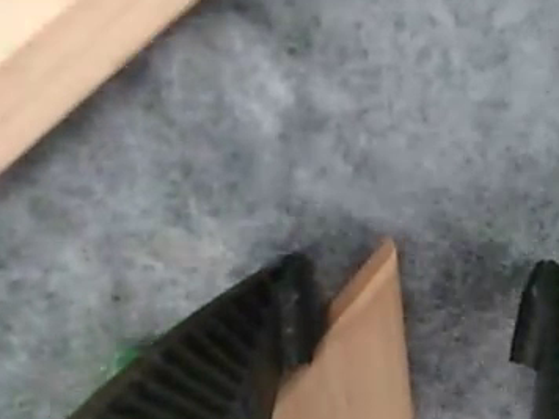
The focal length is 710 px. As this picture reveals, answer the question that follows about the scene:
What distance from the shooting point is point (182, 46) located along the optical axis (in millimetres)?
109

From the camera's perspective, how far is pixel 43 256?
0.120 meters

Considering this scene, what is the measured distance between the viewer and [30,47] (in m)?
0.101

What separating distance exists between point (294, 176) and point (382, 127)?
0.016 meters

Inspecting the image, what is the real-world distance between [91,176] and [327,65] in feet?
0.134

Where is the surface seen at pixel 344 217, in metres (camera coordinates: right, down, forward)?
(0.011, 0.001, 0.118)

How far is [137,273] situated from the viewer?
12.1 cm

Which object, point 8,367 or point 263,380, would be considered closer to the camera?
point 263,380

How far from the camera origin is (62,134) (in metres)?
0.113

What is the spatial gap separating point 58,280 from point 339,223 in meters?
0.046

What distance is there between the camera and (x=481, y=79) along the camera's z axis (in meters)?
0.111

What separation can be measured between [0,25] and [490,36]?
0.073 metres

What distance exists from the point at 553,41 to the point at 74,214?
82mm

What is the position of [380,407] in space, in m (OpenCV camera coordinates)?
(0.018, 0.034, 0.124)

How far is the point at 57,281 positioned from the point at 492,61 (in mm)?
79

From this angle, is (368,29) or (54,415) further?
(54,415)

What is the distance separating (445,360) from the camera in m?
0.127

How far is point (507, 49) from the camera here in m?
0.110

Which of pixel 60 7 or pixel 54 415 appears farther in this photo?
pixel 54 415

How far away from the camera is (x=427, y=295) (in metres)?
0.123

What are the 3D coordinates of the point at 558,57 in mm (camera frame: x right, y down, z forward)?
(45, -25, 110)
